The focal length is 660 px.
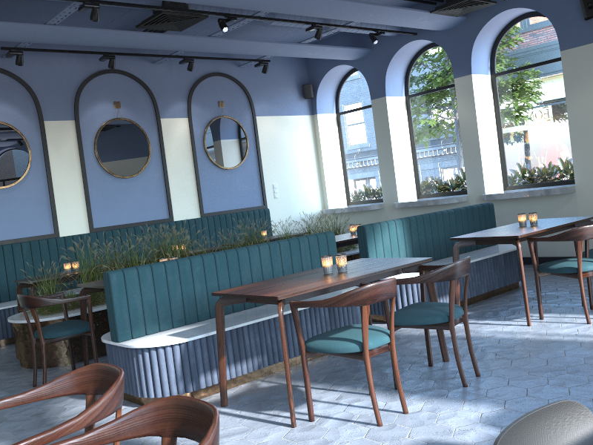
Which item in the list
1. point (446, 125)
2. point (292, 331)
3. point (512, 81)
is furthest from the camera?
point (446, 125)

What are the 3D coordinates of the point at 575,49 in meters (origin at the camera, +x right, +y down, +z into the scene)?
(3.41, -2.12, 8.04)

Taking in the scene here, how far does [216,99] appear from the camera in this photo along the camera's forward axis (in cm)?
1035

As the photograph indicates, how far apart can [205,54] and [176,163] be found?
184 centimetres

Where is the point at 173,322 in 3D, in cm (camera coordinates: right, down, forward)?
(-91, 74, 486)

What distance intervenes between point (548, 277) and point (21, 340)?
573 cm

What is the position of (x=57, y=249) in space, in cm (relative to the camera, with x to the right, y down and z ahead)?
(-311, 35, 853)

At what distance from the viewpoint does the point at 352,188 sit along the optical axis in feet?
38.9

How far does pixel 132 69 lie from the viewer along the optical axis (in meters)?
9.42

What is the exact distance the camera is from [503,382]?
4.12 meters

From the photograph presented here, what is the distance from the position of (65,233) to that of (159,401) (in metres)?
7.27

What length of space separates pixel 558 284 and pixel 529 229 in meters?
1.63

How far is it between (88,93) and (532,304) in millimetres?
6306

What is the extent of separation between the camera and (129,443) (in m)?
3.85

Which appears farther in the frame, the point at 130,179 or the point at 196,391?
the point at 130,179

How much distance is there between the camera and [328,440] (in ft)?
11.5

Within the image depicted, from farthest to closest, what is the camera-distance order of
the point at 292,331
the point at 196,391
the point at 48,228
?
the point at 48,228 > the point at 292,331 > the point at 196,391

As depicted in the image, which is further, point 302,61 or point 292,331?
point 302,61

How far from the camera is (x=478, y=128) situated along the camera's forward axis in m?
9.20

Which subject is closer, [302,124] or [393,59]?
[393,59]

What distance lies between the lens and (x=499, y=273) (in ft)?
22.8

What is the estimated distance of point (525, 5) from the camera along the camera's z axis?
27.7 ft

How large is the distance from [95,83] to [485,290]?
5.85 m
